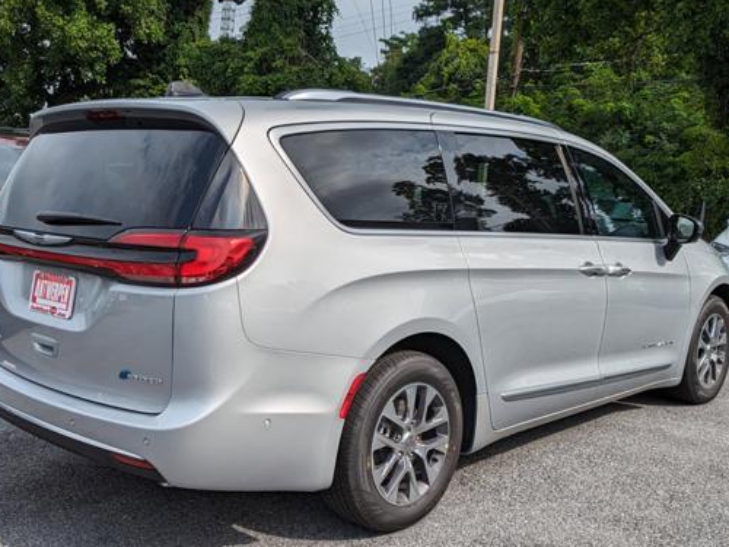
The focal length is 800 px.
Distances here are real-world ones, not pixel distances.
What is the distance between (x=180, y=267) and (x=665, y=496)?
8.63 feet

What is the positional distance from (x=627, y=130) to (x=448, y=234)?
62.5ft

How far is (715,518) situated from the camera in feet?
12.1

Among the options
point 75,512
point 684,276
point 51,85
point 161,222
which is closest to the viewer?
point 161,222

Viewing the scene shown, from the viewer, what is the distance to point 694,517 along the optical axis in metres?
3.68

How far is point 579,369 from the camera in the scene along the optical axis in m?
4.29

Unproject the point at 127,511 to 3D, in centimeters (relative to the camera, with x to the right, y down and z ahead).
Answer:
(-103, 104, 348)

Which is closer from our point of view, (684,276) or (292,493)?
(292,493)

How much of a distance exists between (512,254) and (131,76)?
90.1 ft

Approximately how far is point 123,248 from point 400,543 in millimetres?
1617

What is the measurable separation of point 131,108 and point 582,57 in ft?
95.3

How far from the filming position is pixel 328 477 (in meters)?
3.05

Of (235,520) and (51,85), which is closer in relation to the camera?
(235,520)

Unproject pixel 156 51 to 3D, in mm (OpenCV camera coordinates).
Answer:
(-7492, -7986, 29095)

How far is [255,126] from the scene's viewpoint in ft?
9.83

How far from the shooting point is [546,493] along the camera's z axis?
3.87 meters

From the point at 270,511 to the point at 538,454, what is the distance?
1631 millimetres

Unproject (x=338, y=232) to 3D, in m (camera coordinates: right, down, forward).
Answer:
(-0.10, -0.16, 3.08)

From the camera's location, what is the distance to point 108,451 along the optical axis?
288cm

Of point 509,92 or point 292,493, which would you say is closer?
point 292,493

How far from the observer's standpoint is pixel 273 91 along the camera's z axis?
31.9 meters

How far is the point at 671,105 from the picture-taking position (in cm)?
2114

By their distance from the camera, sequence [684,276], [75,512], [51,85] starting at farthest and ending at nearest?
[51,85]
[684,276]
[75,512]
